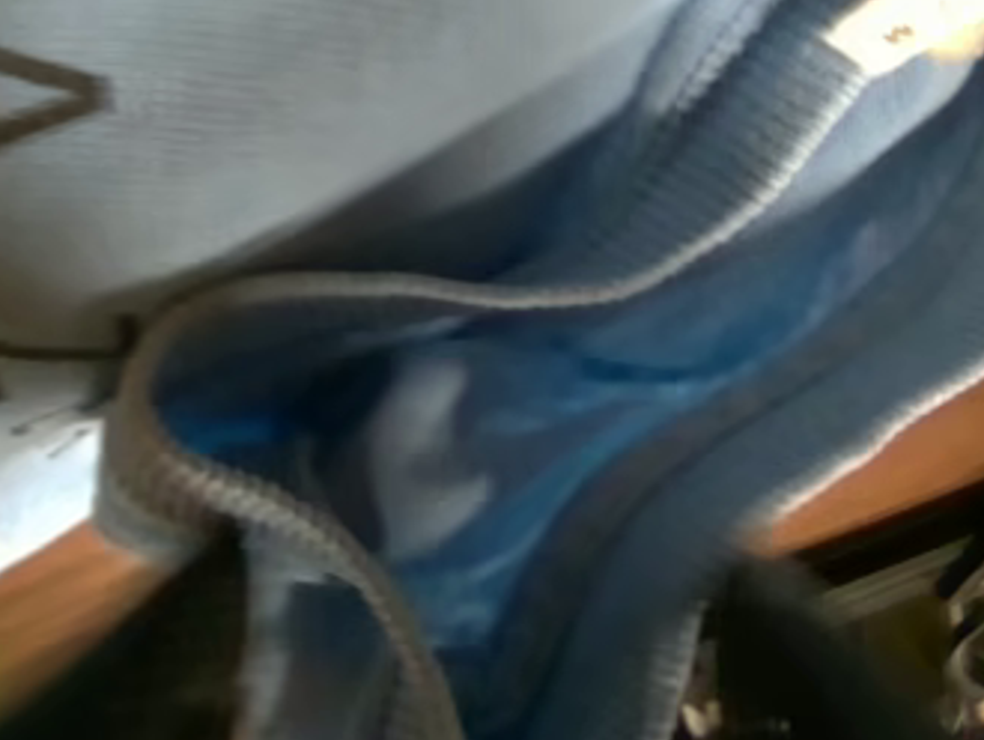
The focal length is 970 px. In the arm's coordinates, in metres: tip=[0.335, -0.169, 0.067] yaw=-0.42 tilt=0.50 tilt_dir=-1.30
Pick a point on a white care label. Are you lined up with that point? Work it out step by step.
White care label: at (934, 13)
Going straight down, the gripper lands at: (450, 487)
Offset right in the image: about 0.047 m
Offset up in the image: about 0.045 m
Image right, in the arm's axes = (cos(yaw), sin(yaw)) = (cos(-0.42), sin(-0.42)) = (0.913, -0.408)
Image up, in the arm's axes = (-sin(yaw), cos(yaw)) = (0.408, 0.913)
Move = offset right * image right + offset up * image up = 0.047 * (0.913, -0.408) + 0.045 * (0.408, 0.913) = (0.061, 0.022) m
New position = tip + move = (0.335, -0.169) + (0.061, 0.022) = (0.396, -0.147) m
Length of the move = sqrt(0.061^2 + 0.022^2) = 0.065 m
Lined up (within 0.02 m)? 0.065 >= 0.02, so no
